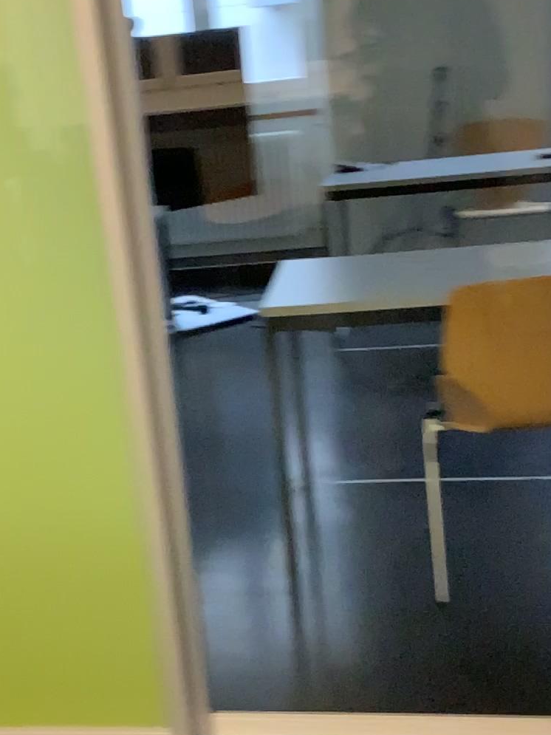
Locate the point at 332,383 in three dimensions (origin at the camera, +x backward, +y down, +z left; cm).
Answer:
(-470, 7, -23)

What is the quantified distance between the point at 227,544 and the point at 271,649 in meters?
0.66

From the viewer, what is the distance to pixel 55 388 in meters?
2.20

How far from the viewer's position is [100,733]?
2391 millimetres

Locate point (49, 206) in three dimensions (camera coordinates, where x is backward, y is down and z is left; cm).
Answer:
(-210, -29, 40)

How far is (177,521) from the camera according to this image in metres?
2.29

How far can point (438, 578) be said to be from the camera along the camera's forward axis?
3074 millimetres

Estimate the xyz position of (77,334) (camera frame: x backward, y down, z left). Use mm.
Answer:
(-2162, -62, 364)

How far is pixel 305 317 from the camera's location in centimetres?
311

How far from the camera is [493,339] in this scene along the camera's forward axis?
280 centimetres

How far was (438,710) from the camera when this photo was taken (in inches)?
95.7

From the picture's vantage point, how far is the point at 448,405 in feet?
9.48

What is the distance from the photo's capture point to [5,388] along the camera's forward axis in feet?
7.24
